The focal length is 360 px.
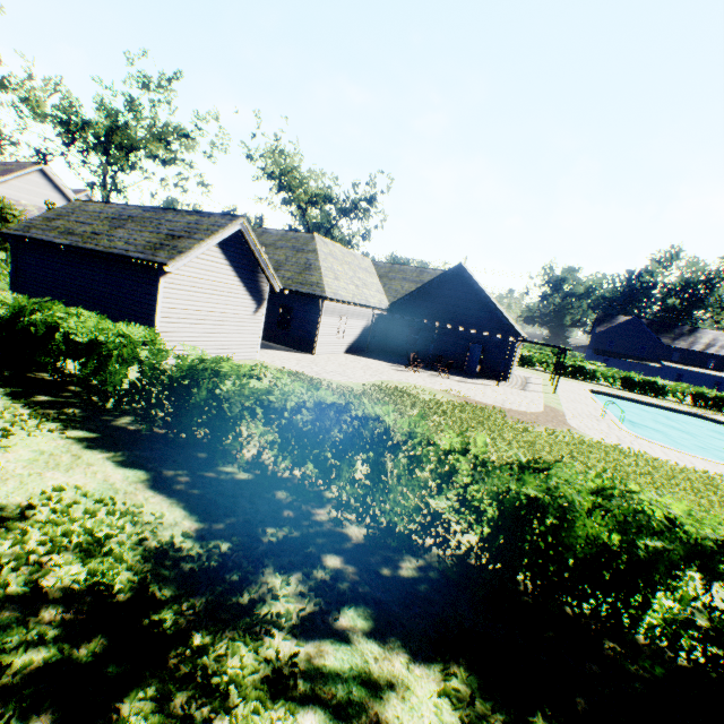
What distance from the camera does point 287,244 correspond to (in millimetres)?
26016

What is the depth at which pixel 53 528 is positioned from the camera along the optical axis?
4.03m

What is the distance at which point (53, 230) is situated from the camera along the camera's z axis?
1523 centimetres

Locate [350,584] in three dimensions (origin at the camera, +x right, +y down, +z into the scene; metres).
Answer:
(-0.15, 2.72, 4.43)

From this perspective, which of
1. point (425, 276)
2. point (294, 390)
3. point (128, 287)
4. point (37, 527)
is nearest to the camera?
point (37, 527)

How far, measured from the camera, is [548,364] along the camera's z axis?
1631 inches

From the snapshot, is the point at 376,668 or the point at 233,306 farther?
the point at 233,306

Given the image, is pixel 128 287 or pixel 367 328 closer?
pixel 128 287

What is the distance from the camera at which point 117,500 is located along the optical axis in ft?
16.3

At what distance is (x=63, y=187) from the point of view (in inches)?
1836

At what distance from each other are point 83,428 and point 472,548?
710cm

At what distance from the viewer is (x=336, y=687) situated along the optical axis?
3.16 metres

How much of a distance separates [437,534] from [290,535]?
2035 millimetres

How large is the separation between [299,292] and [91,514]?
17.8m

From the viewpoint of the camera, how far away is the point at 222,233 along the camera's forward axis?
12.9 metres

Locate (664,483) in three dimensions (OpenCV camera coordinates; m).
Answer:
(8.71, 3.50, 10.41)

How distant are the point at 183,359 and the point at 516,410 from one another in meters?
14.9

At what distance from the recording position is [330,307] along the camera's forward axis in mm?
21609

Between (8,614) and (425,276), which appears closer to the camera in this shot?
(8,614)

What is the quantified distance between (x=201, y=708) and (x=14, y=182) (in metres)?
60.8

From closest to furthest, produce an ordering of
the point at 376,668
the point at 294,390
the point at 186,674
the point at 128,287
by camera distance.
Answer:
the point at 186,674
the point at 376,668
the point at 294,390
the point at 128,287

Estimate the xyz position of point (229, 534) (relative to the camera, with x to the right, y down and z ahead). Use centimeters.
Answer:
(-177, 230, 482)

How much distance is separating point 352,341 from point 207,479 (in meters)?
19.5
